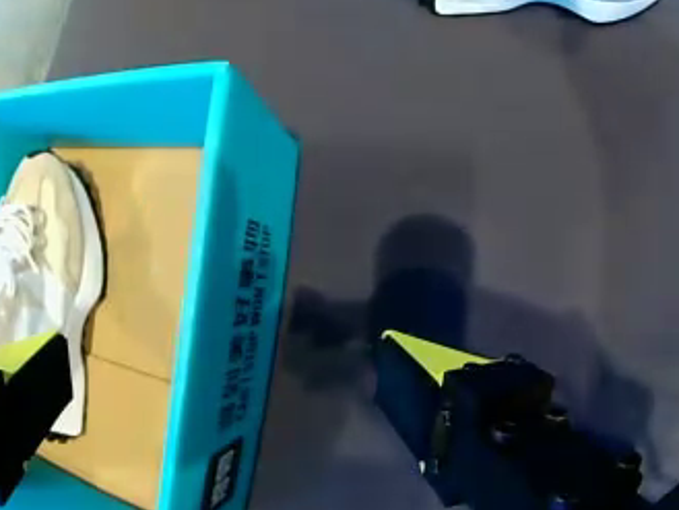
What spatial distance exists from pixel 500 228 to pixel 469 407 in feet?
0.867

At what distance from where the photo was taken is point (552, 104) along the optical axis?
321 millimetres

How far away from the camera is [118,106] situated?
0.884 ft

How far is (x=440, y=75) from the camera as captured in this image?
338 millimetres

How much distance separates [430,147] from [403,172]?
30mm

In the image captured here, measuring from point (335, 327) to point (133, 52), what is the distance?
35.2cm

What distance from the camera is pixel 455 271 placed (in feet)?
1.070

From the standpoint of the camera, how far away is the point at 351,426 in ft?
1.077

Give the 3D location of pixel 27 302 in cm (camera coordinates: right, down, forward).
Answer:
(-24.9, 5.1, 29.2)

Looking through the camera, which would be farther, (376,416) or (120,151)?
(120,151)

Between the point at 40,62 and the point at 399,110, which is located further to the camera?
the point at 40,62

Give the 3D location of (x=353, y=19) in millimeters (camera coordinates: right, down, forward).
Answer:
(22, -209, 355)

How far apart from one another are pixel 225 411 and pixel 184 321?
0.088 m

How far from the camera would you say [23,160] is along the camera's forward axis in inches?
12.71

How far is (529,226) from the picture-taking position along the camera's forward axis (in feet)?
1.046

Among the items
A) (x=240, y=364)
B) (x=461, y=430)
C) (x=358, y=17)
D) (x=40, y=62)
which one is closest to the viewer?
(x=461, y=430)

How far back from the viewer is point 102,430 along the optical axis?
0.354 m
